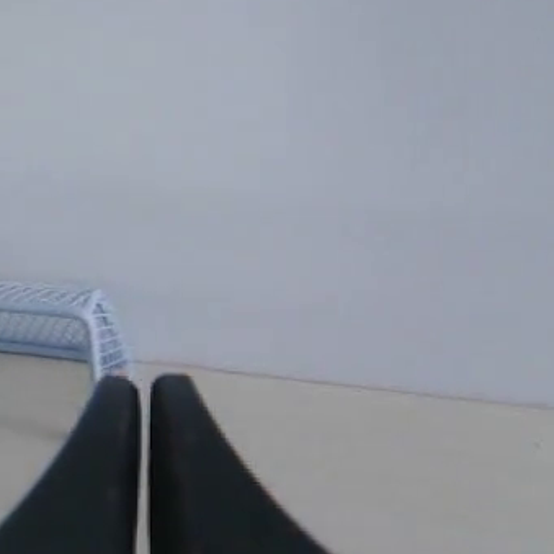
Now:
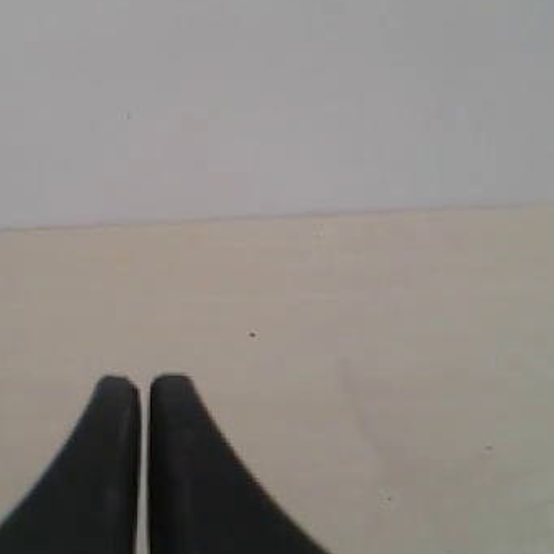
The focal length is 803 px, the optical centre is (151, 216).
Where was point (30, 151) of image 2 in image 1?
[214, 299]
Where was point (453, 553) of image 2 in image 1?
out of view
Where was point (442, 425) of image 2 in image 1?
out of view
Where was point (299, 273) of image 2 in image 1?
[508, 502]
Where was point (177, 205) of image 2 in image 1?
[368, 370]
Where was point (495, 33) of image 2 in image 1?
out of view
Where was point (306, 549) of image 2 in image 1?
on the gripper
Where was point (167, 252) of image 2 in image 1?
[353, 434]
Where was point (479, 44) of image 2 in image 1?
out of view
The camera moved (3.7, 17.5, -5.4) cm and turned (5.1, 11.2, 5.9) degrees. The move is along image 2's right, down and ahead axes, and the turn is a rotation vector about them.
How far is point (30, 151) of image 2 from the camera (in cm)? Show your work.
Same point in image 1: (214, 299)
Lens distortion: small
With the camera's turn undone = (214, 299) rotated by (-5.1, -11.2, -5.9) degrees = (69, 374)
Parallax in y = 374 - 151 = 223 px
Pixels from centre = 374 - 216 = 158 px
Depth = (focal length × move down - pixels from centre × move ahead) / parallax = (803 × 17.5 - 158 × (-5.4)) / 223 = (14052.5 - (-853.2)) / 223 = 14905.7 / 223 = 66.8 cm
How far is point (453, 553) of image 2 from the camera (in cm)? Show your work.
Same point in image 1: out of view, so can't triangulate
Depth ≈ 38.0 cm
